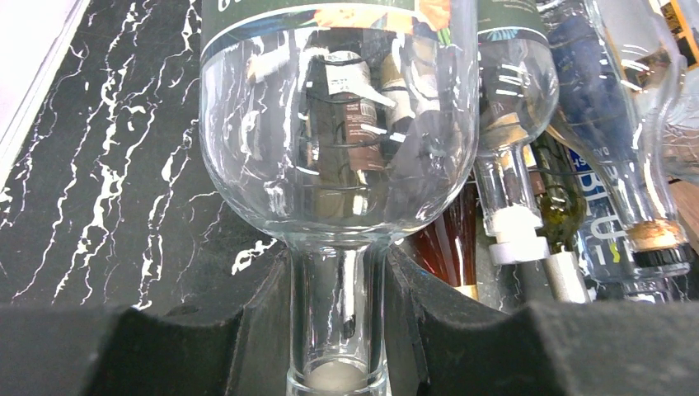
(1) Along the viewing direction, how far away is the spot at 452,51? Reply in plain English.
Solution: It's about 0.102 m away.
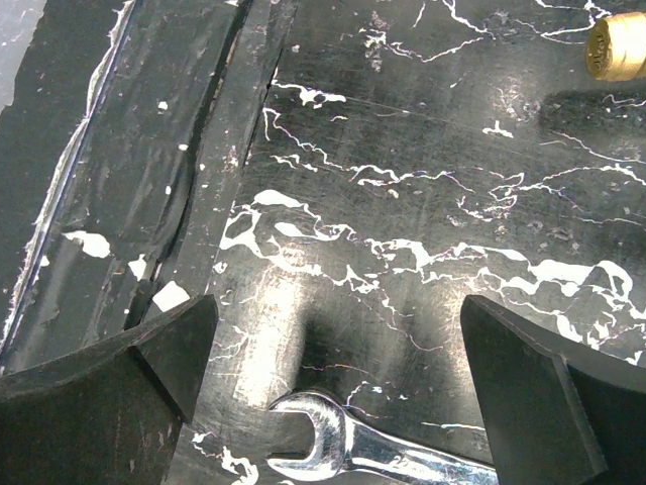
(2) Along the viewing direction, how far away is the spot at 392,465? Reply in plain English.
Solution: It's about 0.214 m away.
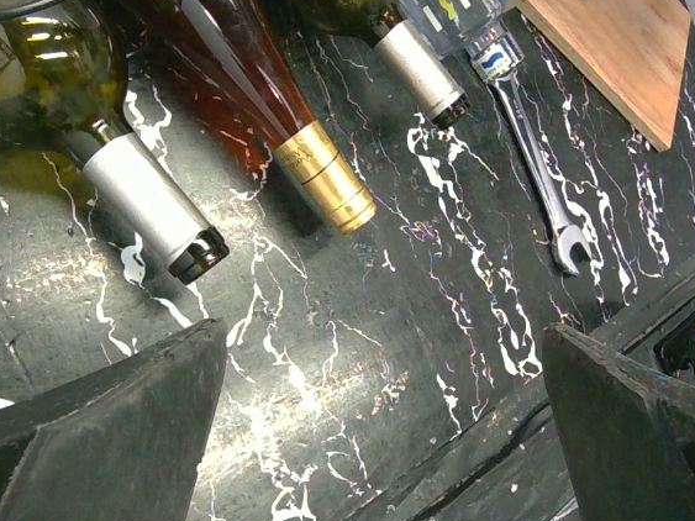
(3) Along the viewing direction, how far away is the spot at 463,394? Reply in plain English.
Solution: It's about 0.379 m away.
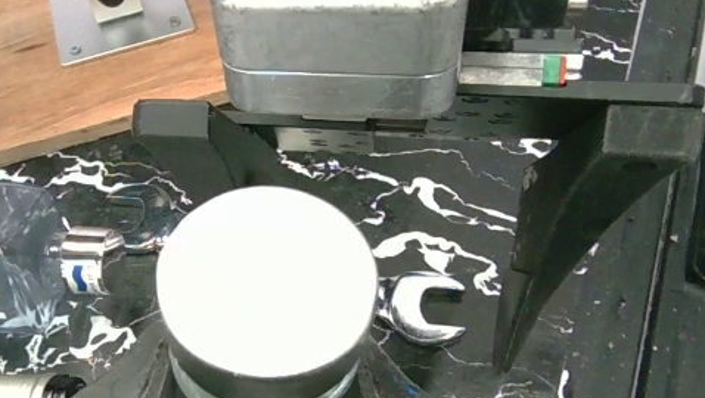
(4) Along the viewing direction, how far away is the spot at 562,204? Reply in plain English.
Solution: It's about 0.182 m away.
